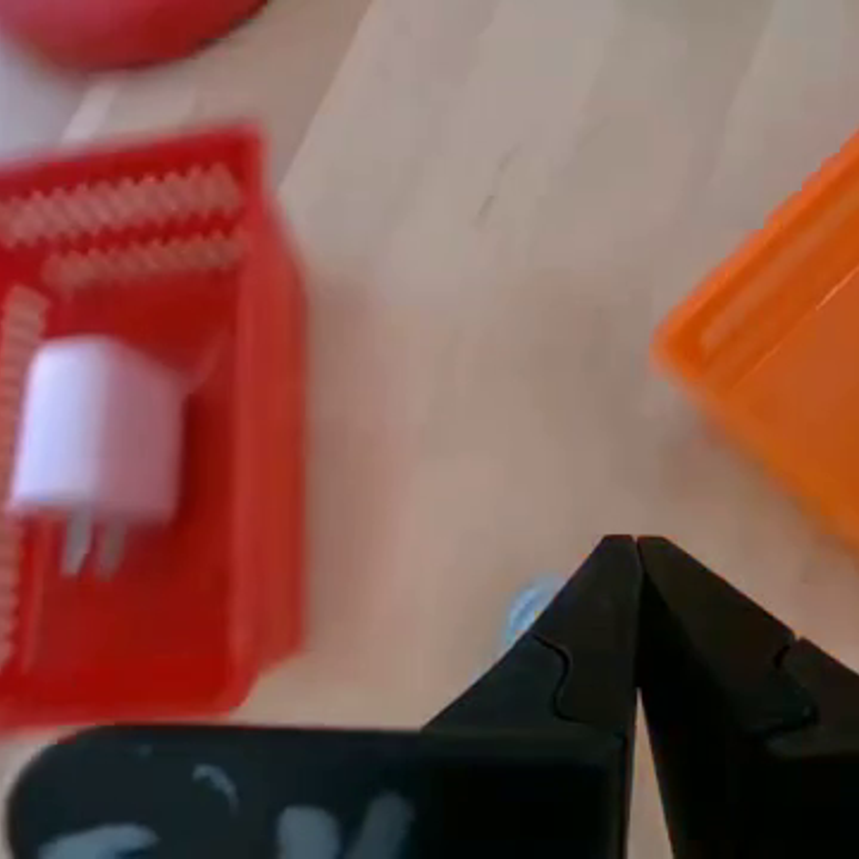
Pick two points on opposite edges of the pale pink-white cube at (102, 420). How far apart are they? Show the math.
Real span ~ 5.0 cm
Endpoints: (91, 523), (111, 338)
Span in pixels = sqrt((111 - 91)**2 + (523 - 338)**2) = 186 px
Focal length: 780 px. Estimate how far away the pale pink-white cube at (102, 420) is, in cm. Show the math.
Depth = focal length * real span / span in pixels = 780 * 5.0 / 186 = 21.0 cm
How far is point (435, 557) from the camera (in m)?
0.224
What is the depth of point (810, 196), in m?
0.176
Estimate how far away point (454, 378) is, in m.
0.239
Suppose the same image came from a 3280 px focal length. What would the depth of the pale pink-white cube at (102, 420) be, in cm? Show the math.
Depth = focal length * real span / span in pixels = 3280 * 5.0 / 186 = 88.2 cm
